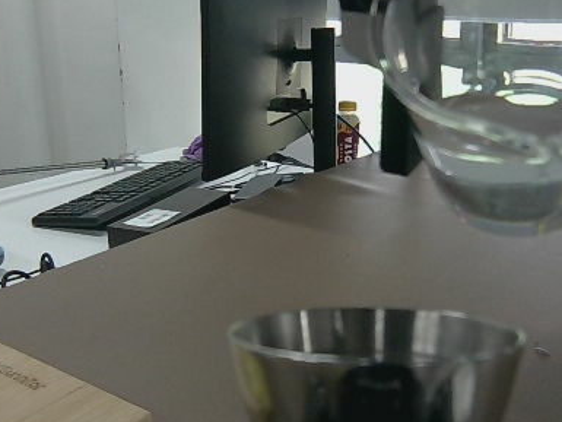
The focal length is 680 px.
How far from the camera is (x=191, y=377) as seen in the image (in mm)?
525

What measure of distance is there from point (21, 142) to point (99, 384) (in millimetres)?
2335

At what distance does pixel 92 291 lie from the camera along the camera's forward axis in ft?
2.250

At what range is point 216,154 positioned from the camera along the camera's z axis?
3.176ft

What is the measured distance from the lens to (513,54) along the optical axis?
114 mm

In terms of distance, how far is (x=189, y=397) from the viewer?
0.499 meters

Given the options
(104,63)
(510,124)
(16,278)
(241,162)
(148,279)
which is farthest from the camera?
(104,63)

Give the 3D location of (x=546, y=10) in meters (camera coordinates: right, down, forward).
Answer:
(0.044, -0.033, 0.112)

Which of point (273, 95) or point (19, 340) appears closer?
point (19, 340)

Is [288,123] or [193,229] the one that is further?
[288,123]

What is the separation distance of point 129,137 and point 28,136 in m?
0.461

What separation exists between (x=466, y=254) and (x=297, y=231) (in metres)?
0.211

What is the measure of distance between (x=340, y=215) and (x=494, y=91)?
0.797 m

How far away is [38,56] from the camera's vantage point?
2508 mm

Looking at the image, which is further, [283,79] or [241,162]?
[283,79]

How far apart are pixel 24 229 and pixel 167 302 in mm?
620

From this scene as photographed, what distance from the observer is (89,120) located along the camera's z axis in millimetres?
2490

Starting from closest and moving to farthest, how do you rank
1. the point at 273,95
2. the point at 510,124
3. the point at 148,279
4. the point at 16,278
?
the point at 510,124 → the point at 148,279 → the point at 16,278 → the point at 273,95

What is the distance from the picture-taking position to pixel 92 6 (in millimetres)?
2348

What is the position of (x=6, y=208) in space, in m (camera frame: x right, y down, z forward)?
(-0.520, -0.006, 1.307)

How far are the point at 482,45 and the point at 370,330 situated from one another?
0.201 ft

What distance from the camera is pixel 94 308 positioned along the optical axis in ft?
2.116

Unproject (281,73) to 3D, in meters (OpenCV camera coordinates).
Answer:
(0.000, -0.231, 1.140)
